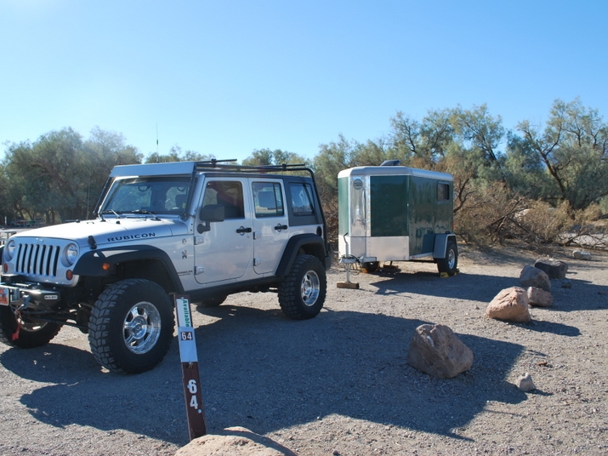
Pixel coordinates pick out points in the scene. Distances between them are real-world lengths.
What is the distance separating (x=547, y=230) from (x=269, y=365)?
15277 millimetres

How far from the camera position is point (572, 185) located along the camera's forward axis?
2775 centimetres

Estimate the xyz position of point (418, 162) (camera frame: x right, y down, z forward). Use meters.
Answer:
(4.27, -2.46, 20.94)

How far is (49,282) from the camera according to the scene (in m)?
5.35

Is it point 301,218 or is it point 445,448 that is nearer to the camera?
point 445,448

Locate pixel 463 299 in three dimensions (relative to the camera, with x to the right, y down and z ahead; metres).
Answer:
(2.77, 1.24, 9.80)

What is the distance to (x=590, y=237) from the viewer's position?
66.1 ft

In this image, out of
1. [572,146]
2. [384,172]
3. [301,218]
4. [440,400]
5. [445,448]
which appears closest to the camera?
[445,448]

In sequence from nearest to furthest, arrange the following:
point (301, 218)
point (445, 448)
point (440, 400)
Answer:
1. point (445, 448)
2. point (440, 400)
3. point (301, 218)

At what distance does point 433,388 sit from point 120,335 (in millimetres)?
2895

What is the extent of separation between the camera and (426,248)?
12.4 m

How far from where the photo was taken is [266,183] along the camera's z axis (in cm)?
752

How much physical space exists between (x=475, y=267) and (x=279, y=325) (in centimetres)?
875

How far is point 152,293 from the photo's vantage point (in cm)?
544

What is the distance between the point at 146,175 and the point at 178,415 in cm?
326

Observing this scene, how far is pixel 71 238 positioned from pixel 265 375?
7.45 ft

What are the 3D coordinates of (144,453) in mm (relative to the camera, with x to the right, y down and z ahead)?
(-1066, 1507, 3718)

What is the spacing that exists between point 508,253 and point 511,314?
10209 millimetres

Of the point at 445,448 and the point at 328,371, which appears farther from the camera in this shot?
the point at 328,371

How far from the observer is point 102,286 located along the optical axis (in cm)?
559

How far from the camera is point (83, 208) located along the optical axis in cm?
3188

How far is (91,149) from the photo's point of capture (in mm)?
31424

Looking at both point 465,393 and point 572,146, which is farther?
point 572,146
